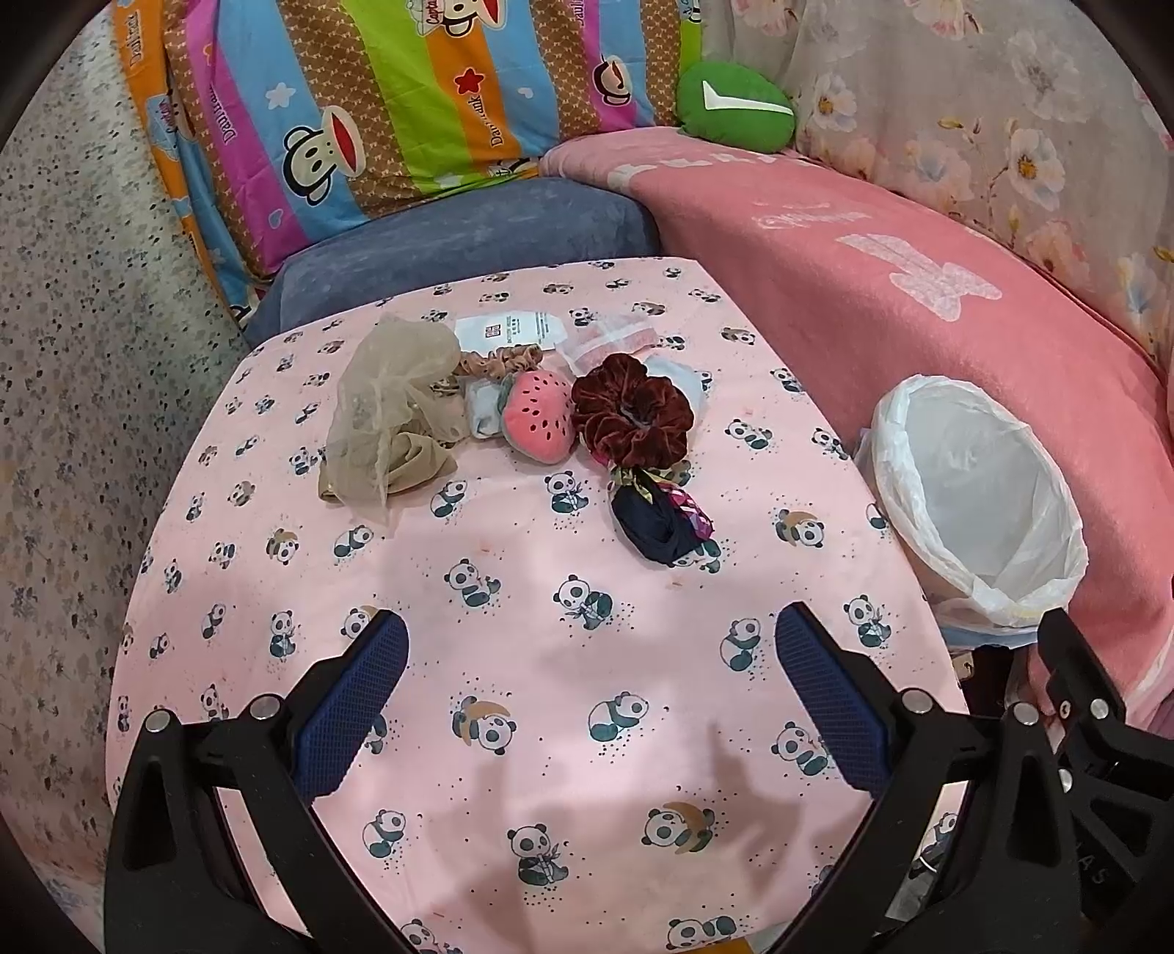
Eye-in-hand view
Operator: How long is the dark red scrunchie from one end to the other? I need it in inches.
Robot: 3 inches
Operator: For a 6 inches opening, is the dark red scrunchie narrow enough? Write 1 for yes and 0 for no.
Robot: 1
